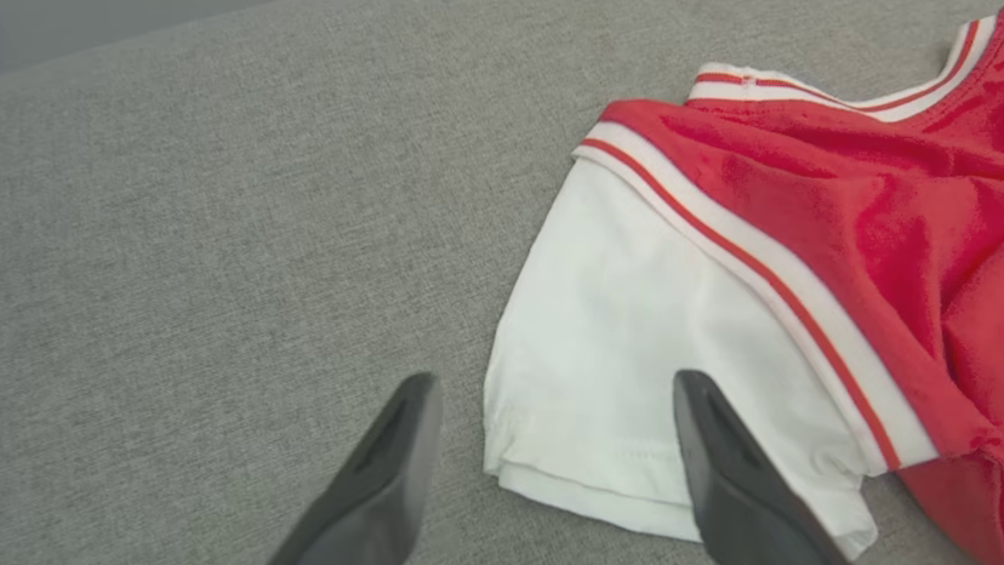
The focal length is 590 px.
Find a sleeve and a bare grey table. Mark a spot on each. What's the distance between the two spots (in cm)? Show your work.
Sleeve: at (610, 332), depth ≈ 19.6 cm
Bare grey table: at (66, 358), depth ≈ 17.9 cm
Difference in the image plane ≈ 17.1 cm
Depth difference = 19.6 - 17.9 = 1.7 cm
Total distance = √(difference in the image plane² + depth difference²) = √(17.1² + 1.7²) = 17.2 cm
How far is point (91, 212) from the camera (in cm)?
19.9
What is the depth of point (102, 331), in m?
0.183
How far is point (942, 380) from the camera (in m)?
0.166
